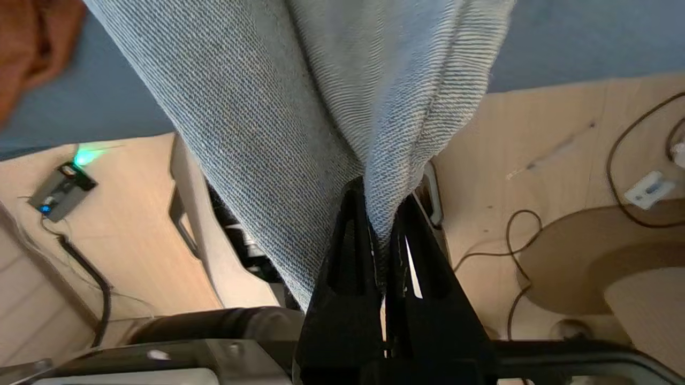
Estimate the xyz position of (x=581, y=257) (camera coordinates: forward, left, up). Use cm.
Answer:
(93.3, -65.8, -17.6)

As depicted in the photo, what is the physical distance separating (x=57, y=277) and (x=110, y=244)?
1.225 ft

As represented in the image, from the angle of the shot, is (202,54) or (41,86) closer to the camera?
(202,54)

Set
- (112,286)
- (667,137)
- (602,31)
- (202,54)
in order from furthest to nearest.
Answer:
(112,286)
(667,137)
(602,31)
(202,54)

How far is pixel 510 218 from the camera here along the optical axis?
0.920 metres

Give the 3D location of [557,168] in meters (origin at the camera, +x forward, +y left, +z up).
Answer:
(0.828, -0.524, 0.061)

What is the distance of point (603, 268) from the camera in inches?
36.49

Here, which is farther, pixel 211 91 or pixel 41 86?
pixel 41 86

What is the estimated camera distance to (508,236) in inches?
37.22

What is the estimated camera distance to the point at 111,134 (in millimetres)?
328

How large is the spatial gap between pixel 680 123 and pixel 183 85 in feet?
3.294

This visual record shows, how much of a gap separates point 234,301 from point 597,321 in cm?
104.3

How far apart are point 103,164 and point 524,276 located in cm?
135.0

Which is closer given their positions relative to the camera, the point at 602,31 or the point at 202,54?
the point at 202,54

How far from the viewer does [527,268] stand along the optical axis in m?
0.983

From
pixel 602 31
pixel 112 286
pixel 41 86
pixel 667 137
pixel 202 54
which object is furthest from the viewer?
pixel 112 286

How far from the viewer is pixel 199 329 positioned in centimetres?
38.5

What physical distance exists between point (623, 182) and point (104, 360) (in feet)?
3.412

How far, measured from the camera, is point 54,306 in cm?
140.3

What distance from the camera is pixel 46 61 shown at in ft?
0.834

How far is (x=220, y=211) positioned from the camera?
30.45 inches

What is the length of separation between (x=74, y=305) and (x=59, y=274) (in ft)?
0.499

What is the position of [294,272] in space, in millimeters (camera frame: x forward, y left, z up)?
(112, 16, -26)
